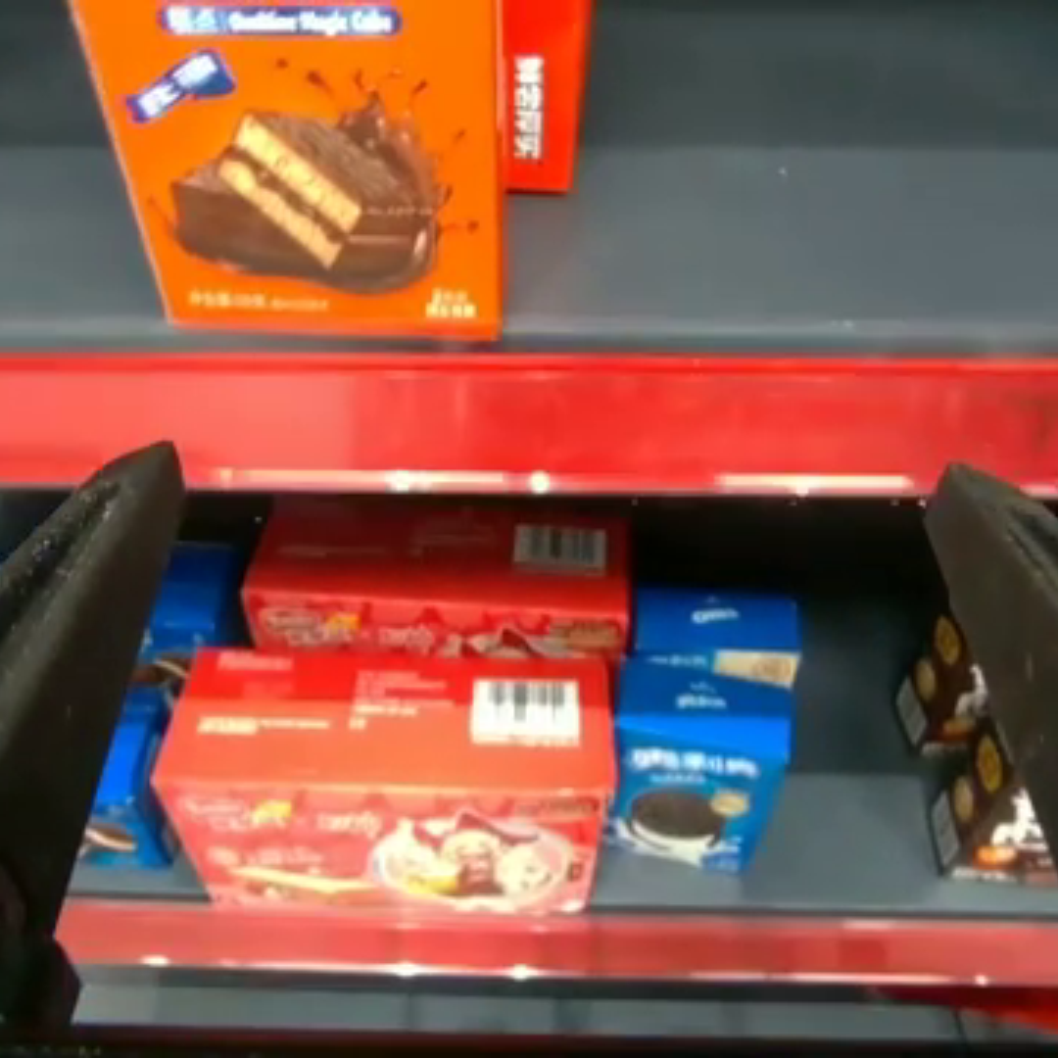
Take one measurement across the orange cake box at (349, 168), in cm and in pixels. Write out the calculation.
True size ≈ 10.4 cm
Opposite edges: (124, 168), (501, 168)
Apparent size = 501 − 124 = 377 px
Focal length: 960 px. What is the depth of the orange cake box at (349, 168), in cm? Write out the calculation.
Depth = focal length × true size / apparent size = 960 × 10.4 / 377 = 26.5 cm
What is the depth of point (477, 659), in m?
0.543
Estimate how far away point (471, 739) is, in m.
0.507
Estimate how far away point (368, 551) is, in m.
0.596
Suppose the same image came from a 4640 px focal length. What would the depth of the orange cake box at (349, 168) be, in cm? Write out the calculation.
Depth = focal length × true size / apparent size = 4640 × 10.4 / 377 = 128.0 cm
